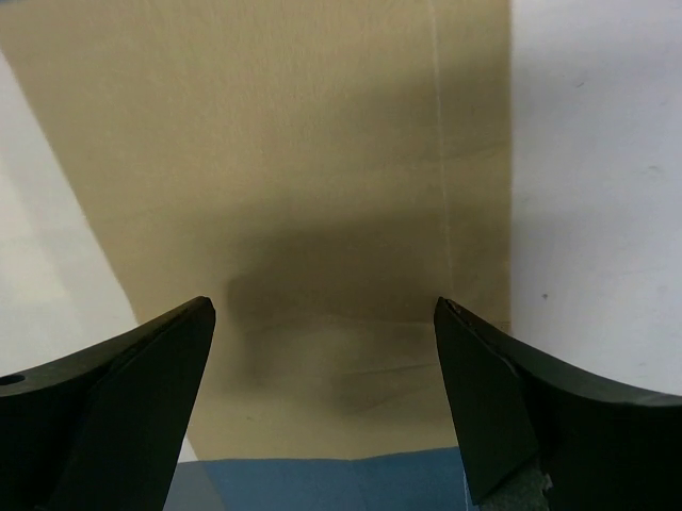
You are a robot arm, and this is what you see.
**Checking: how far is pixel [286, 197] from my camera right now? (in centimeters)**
I'd estimate 14.7 cm.

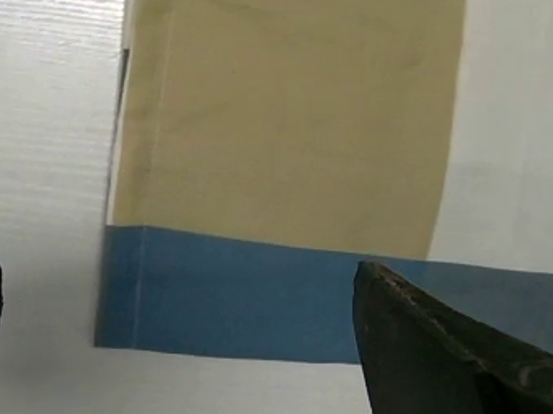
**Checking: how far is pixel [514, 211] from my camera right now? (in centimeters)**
I'd estimate 39.0 cm.

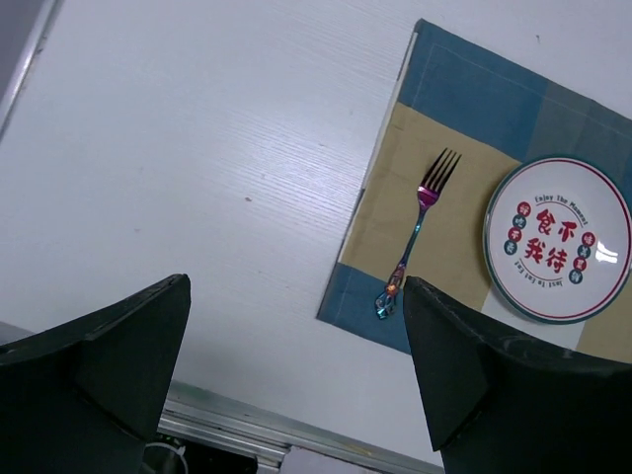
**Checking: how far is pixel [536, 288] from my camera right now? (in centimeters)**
I'd estimate 46.2 cm.

